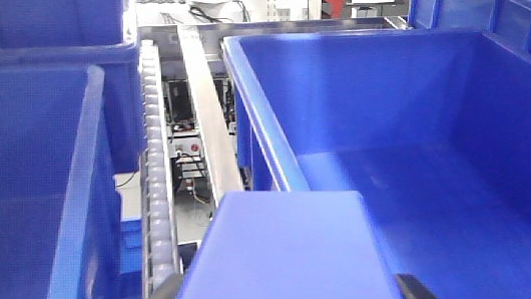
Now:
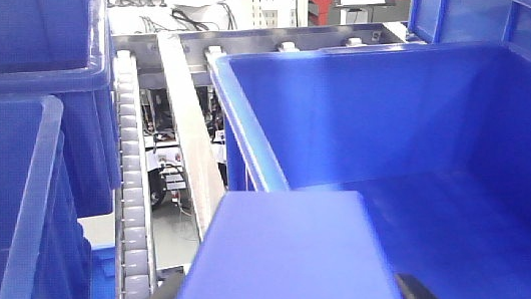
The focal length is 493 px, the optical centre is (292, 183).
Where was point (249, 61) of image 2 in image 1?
[257, 41]
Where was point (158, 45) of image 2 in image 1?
[178, 35]
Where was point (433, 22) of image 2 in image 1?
[429, 16]
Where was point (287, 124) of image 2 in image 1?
[288, 97]
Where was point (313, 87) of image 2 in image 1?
[311, 65]
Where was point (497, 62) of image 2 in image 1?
[473, 46]
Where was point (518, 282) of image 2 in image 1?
[483, 231]
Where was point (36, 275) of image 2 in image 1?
[93, 184]
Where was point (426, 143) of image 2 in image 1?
[411, 118]
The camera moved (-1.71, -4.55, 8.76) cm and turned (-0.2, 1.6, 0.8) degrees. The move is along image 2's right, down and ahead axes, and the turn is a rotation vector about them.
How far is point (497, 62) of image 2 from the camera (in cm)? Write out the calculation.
Same point in image 1: (473, 46)
Lens distortion: small
Without the rotation = (473, 46) rotated by (0.2, -1.6, -0.8) degrees = (456, 43)
Disparity in x = 456 − 497 = -41 px
Pixels from centre = 456 − 292 = 164 px
Depth = (focal length × move right − pixels from centre × move ahead) / disparity = (493 × (-1.71) − 164 × 8.76) / (-41) = (-843.03 − 1436.64) / (-41) = -2279.67 / (-41) = 55.6 cm
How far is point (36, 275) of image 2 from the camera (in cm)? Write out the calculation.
Same point in image 1: (93, 184)
Lens distortion: small
Without the rotation = (93, 184) rotated by (0.2, -1.6, -0.8) degrees = (77, 185)
Disparity in y = 185 − 275 = -90 px
Pixels from centre = 185 − 183 = 2 px
Depth = (focal length × move down − pixels from centre × move ahead) / disparity = (493 × (-4.55) − 2 × 8.76) / (-90) = (-2243.15 − 17.52) / (-90) = -2260.67 / (-90) = 25.1 cm
